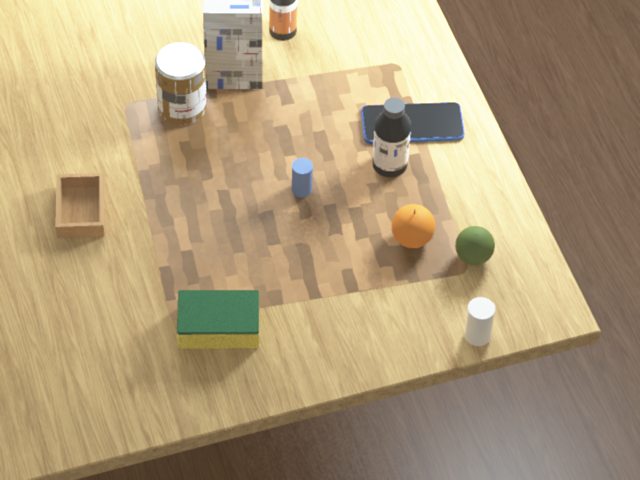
the tray at (x=80, y=205) depth value: 2.98 m
estimated depth of the cylinder at (x=302, y=177): 2.97 m
sensor-to-phone at (x=422, y=120) distance: 3.09 m
lens-to-point (x=65, y=169) distance: 3.03 m
camera range to point (x=369, y=122): 3.09 m
depth order point (x=503, y=62) vs point (x=237, y=318) - farther: Point (x=503, y=62)
